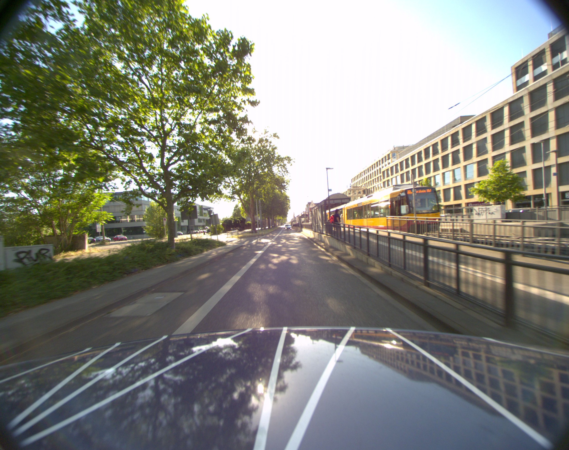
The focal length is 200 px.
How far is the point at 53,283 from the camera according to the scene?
207 inches

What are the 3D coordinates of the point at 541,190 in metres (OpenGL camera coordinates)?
(35.96, 5.20, -28.09)

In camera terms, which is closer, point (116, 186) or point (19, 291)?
point (19, 291)

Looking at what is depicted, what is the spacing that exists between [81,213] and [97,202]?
60.1 inches

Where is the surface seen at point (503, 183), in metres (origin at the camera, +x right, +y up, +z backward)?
(28.54, 5.72, -26.17)

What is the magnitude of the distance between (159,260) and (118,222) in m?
80.2

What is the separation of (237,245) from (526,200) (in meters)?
42.9

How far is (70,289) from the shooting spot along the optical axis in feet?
16.6

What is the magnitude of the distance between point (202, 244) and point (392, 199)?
1376 cm

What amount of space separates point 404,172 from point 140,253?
68246 mm

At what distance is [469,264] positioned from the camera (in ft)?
17.7

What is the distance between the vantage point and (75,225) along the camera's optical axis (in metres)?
18.5

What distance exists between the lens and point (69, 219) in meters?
18.1

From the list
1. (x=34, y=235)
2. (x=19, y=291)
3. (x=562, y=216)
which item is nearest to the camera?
(x=19, y=291)

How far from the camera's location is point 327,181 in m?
13.5

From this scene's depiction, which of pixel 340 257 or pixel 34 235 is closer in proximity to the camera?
pixel 340 257

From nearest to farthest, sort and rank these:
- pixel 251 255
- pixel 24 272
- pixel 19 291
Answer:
pixel 19 291 → pixel 24 272 → pixel 251 255

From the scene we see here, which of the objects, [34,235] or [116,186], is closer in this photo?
[116,186]

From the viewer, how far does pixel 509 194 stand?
25649 mm

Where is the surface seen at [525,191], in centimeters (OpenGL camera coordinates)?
(3599, 534, -2992)

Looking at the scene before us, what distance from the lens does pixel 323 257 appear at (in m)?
9.88

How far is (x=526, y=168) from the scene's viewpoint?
29779mm

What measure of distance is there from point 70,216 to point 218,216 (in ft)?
37.1
